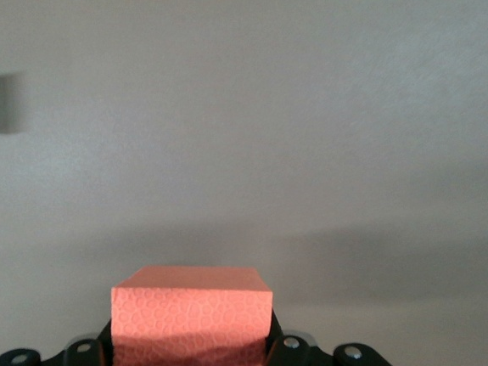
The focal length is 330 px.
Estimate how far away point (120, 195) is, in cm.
32.1
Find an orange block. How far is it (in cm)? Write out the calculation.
Location: (191, 325)
Edges: (111, 329), (269, 329)
Span in the image = 269 - 111 = 158 px
Physical span ~ 5.8 cm
Distance from the camera = focal length * physical span / span in the image = 330 * 5.8 / 158 = 12.1 cm
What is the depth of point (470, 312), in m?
0.27
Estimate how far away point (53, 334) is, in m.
0.35
